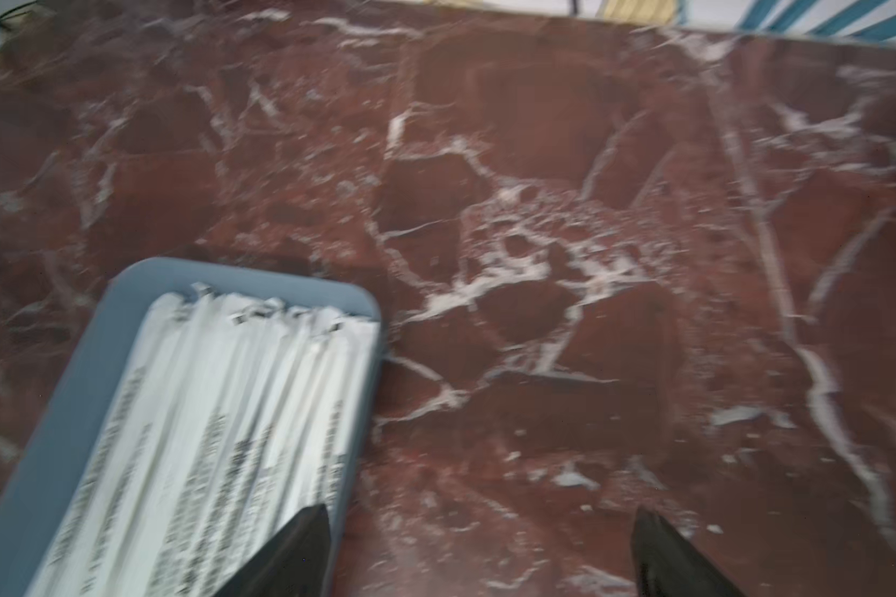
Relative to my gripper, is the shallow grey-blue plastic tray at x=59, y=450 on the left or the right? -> From what I can see, left.
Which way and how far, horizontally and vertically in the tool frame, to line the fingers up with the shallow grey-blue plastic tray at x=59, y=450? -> Move the gripper 0.272 metres to the left and 0.089 metres down.
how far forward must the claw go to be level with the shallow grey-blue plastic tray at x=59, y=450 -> Around 0.109 metres to go.
